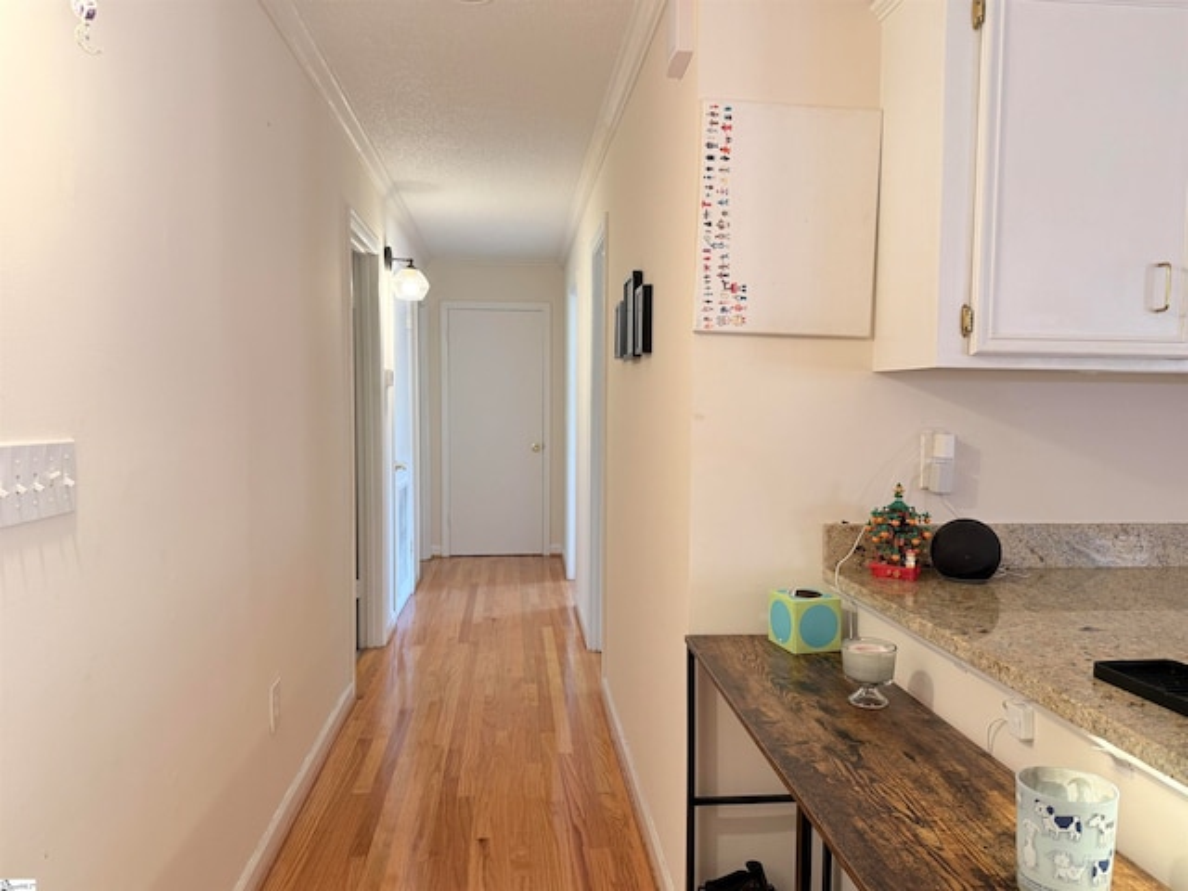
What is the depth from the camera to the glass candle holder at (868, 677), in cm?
136.2
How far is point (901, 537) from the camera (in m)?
1.64
